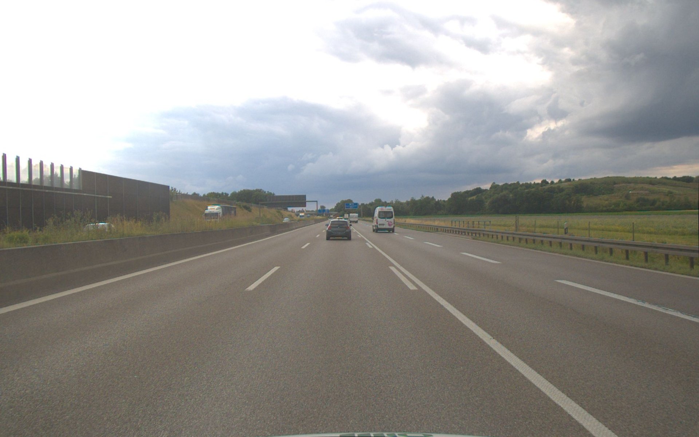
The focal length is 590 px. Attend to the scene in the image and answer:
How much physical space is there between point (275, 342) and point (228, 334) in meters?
0.76

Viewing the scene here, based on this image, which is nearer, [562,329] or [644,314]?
[562,329]

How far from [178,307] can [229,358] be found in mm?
4028

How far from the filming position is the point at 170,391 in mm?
5352

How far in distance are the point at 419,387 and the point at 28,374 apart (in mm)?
3867

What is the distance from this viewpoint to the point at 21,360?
642 centimetres

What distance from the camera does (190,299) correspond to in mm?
11341

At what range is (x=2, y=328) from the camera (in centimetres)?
840

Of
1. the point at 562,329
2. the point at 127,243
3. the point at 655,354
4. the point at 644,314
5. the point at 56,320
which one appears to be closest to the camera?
the point at 655,354

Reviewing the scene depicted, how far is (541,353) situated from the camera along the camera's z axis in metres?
6.78

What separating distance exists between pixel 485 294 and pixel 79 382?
8.45 meters

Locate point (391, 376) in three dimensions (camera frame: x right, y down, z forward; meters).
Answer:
(0.36, 1.52, 5.82)

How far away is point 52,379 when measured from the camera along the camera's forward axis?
575 centimetres

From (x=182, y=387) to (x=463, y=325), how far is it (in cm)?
451

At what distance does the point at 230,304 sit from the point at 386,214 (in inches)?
1988

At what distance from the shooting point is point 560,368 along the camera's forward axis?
6.09m

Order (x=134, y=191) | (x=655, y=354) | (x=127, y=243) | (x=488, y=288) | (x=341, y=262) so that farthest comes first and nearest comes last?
(x=134, y=191) → (x=341, y=262) → (x=127, y=243) → (x=488, y=288) → (x=655, y=354)

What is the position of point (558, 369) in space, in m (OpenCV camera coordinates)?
(2.10, 1.51, 6.05)

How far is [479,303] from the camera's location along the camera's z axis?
1082 centimetres

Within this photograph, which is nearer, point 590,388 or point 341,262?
point 590,388

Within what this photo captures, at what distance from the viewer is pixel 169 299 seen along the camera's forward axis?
36.9 feet

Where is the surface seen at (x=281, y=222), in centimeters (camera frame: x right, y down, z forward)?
(-841, 83, 6693)

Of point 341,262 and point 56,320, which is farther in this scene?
point 341,262
